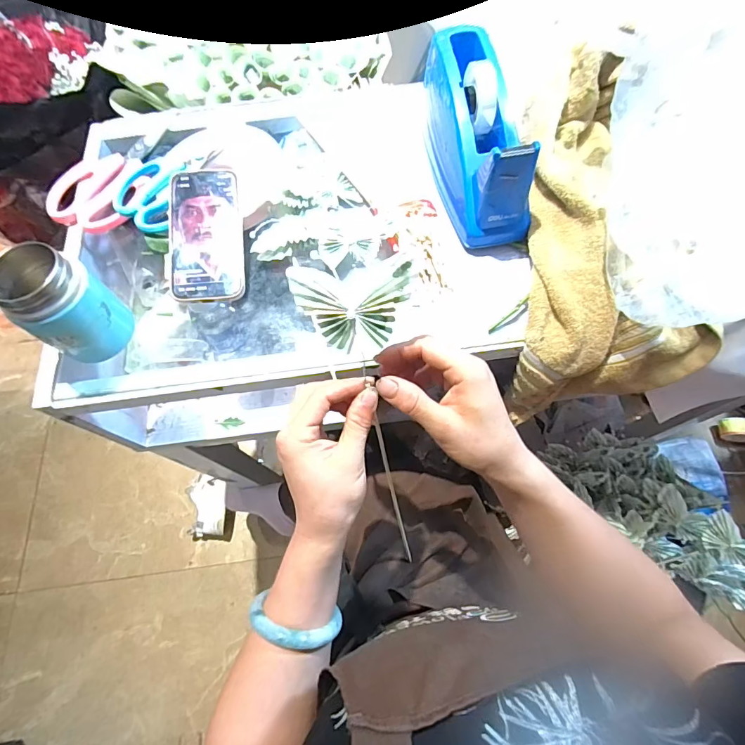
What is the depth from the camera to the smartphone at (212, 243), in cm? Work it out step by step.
Edges: (205, 170), (208, 301)
Physical size across the view ~ 13.8 cm
Size in pixels = sqrt((208 - 205)**2 + (301 - 170)**2) = 131 px
Focal length ~ 420 px
Depth = focal length * physical size / size in pixels = 420 * 13.8 / 131 = 44.2 cm
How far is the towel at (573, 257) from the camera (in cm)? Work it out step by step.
Edges: (554, 52), (677, 381)
Physical size across the view ~ 37.3 cm
Size in pixels = sqrt((677 - 554)**2 + (381 - 52)**2) = 351 px
Depth = focal length * physical size / size in pixels = 420 * 37.3 / 351 = 44.6 cm
